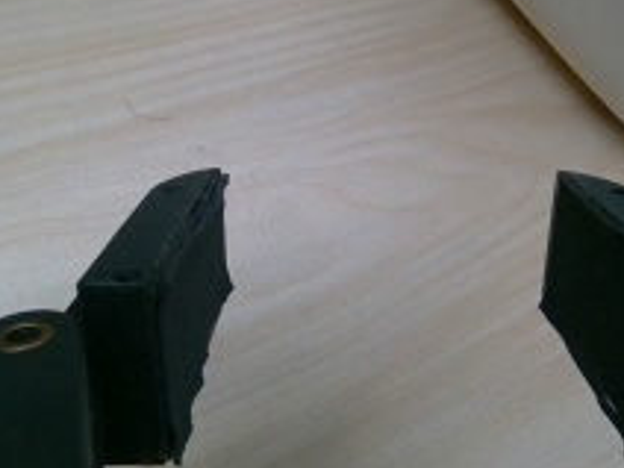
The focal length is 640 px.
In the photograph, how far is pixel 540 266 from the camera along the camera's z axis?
16.5 cm

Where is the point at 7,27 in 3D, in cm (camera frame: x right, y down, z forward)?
(-8.7, -5.9, 18.1)

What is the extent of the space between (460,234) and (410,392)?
1.76 inches

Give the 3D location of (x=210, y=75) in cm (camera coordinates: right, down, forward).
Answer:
(-2.9, -4.6, 18.2)

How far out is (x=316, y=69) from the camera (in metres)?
0.188

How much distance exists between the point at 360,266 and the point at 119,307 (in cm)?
9.4

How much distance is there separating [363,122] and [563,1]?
69mm

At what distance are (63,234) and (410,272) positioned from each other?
8.4cm

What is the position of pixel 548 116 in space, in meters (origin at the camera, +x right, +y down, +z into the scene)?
(0.072, -0.036, 0.190)

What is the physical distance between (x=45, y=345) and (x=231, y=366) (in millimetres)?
79

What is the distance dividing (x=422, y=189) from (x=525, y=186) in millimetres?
30

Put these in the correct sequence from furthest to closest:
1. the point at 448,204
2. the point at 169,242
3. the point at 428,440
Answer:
the point at 448,204, the point at 428,440, the point at 169,242

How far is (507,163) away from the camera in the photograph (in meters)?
0.180

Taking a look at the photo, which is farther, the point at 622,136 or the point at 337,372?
the point at 622,136

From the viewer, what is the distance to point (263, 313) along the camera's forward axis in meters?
0.151

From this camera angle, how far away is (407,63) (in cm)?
19.3

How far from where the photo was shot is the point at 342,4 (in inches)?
7.94

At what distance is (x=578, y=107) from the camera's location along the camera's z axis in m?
0.193

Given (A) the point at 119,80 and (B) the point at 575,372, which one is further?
(A) the point at 119,80

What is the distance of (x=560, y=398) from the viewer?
0.490ft

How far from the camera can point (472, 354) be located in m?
0.152

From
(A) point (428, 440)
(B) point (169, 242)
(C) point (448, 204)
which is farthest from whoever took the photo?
(C) point (448, 204)
